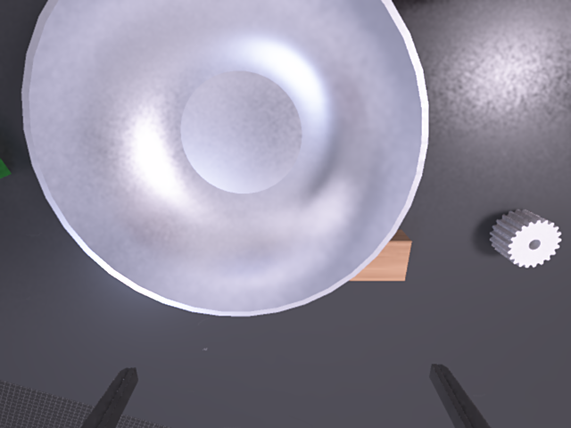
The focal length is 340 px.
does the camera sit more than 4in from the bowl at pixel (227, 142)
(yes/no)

Yes

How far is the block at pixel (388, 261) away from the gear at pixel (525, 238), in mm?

Roughly 92mm

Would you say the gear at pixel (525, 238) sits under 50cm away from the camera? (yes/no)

Yes

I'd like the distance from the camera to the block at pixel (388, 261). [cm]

Roughly 23.1cm

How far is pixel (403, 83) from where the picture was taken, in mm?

Roughly 162mm

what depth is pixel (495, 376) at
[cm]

Roughly 30.1cm

